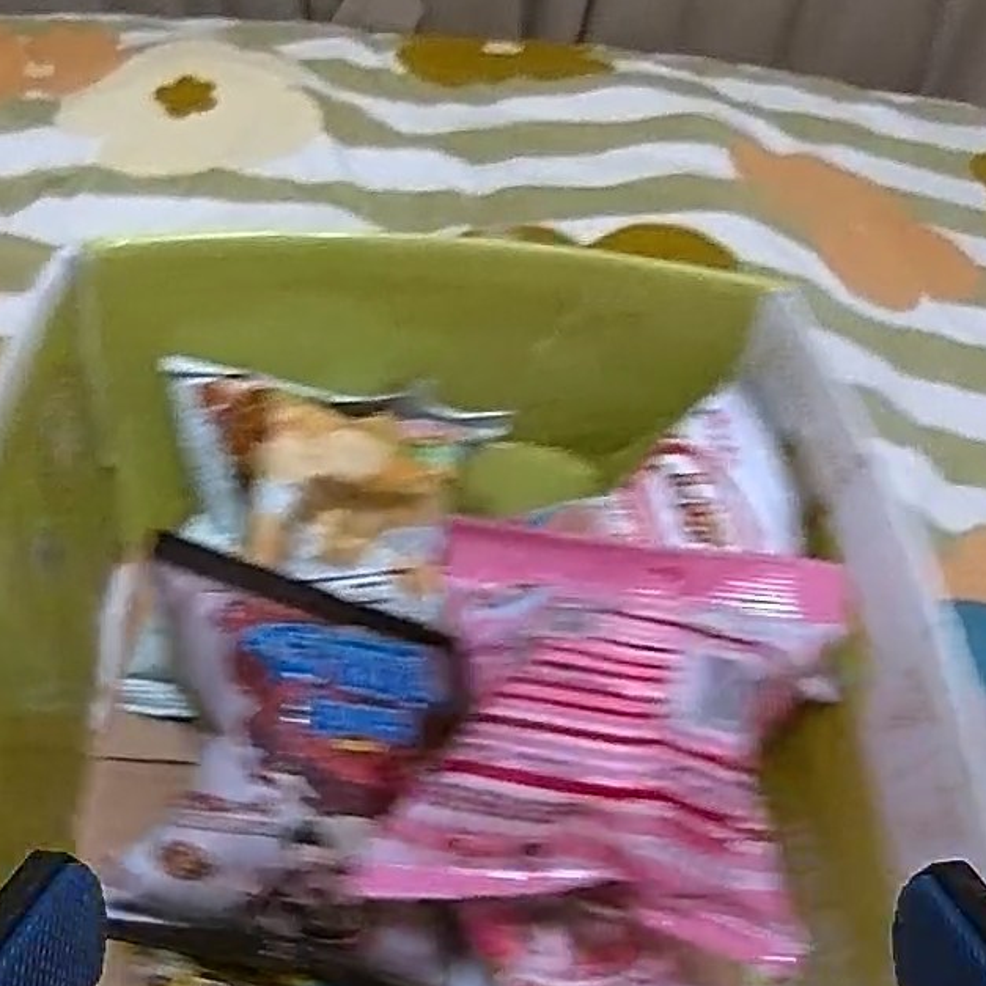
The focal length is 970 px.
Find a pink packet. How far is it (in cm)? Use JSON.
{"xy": [629, 678], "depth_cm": 26.4}
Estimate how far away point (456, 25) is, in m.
1.139
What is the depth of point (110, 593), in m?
0.343
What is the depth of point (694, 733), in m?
0.264
